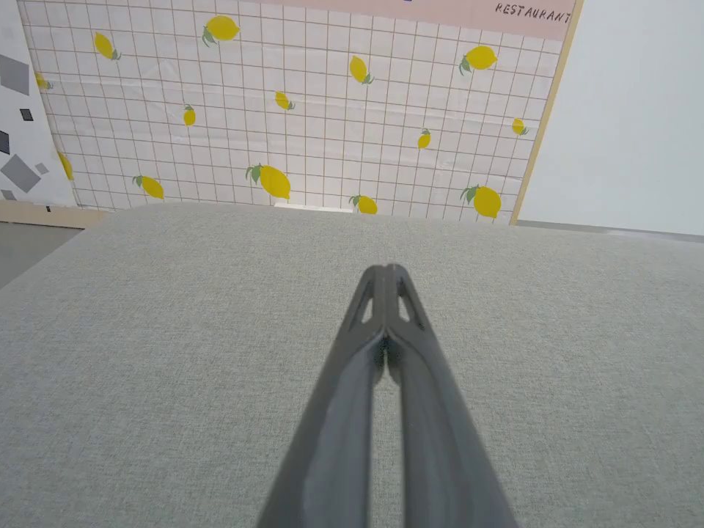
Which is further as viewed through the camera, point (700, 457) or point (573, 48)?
point (573, 48)

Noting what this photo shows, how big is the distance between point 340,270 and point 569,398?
0.701ft

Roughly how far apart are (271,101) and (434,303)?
73.7cm

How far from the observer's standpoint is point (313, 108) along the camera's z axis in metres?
0.858

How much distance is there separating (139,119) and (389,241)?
0.816 m

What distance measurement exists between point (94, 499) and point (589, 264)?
0.465 m

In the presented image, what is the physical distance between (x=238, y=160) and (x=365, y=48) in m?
0.417

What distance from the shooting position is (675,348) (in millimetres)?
281

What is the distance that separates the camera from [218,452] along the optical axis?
20.4cm

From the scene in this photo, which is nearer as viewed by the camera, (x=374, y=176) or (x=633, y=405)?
(x=633, y=405)

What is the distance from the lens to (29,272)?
0.354m

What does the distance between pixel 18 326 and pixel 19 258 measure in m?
0.900

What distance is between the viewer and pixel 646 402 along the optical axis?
237 mm

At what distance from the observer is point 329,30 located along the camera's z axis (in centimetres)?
76.8

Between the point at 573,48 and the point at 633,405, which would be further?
the point at 573,48

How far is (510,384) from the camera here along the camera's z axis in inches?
9.71

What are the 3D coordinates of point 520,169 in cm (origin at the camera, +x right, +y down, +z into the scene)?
(44.2, -24.9, 90.9)

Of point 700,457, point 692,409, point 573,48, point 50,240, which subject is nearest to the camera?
point 700,457

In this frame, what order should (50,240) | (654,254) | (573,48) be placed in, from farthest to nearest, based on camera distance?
1. (50,240)
2. (573,48)
3. (654,254)

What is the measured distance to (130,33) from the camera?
0.785 metres

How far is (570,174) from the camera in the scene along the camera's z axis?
1071 mm

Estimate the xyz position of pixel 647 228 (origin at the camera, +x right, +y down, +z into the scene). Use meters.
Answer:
(1.014, -0.121, 1.151)

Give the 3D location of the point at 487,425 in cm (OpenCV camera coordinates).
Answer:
(8.4, 10.1, 22.2)
